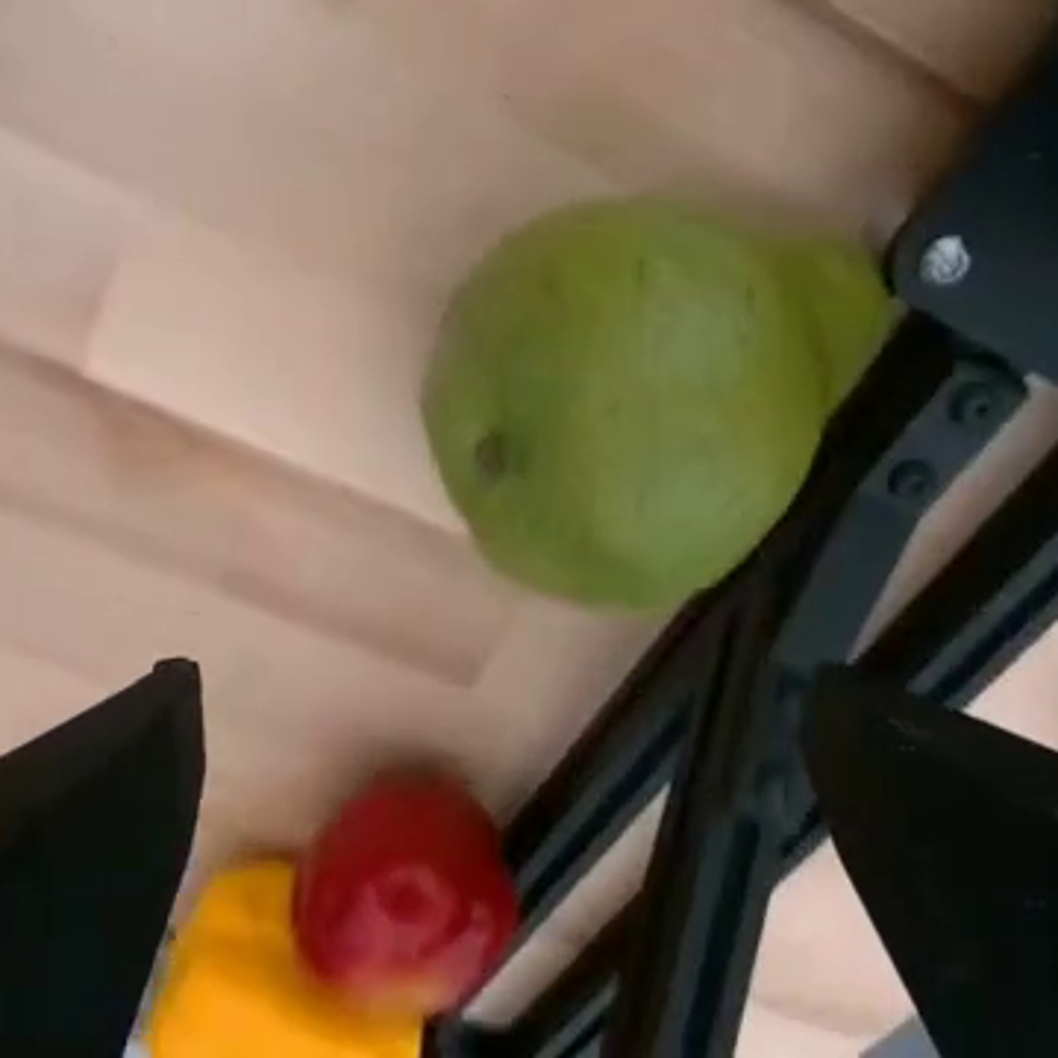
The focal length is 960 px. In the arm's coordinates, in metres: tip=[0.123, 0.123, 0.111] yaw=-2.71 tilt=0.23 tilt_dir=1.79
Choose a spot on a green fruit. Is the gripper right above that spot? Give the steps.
Green fruit: at (639, 398)
Going straight down, the gripper lands at: (507, 402)
Error right in the picture: about 0.022 m
Error up in the picture: about 0.004 m
Picture right, in the arm's axes = (cos(yaw), sin(yaw)) = (cos(-2.71), sin(-2.71)) = (-0.908, -0.418)
Picture up, in the arm's axes = (-sin(yaw), cos(yaw)) = (0.418, -0.908)
Move = error right * picture right + error up * picture up = 0.022 * (-0.908, -0.418) + 0.004 * (0.418, -0.908) = (-0.018, -0.013) m
Target = tip + move = (0.123, 0.123) + (-0.018, -0.013) = (0.105, 0.110) m
Distance to move = sqrt((-0.018)^2 + (-0.013)^2) = 0.022 m
Lined up (within 0.02 m)? 0.022 >= 0.02, so no
